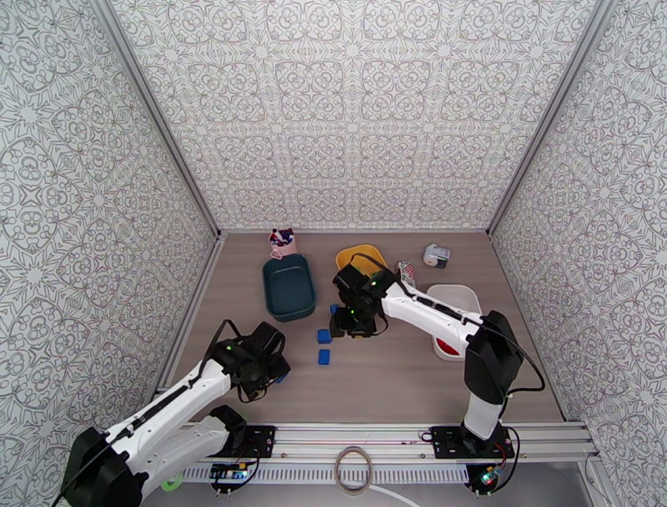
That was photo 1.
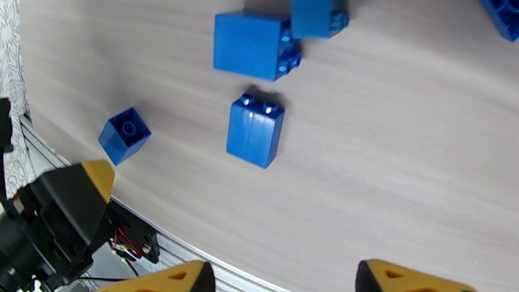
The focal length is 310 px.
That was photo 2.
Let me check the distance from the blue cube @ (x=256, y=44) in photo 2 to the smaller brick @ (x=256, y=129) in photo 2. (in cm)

5.9 cm

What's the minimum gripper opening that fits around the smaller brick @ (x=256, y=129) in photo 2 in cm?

3.3 cm

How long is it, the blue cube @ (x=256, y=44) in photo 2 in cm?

4.9 cm

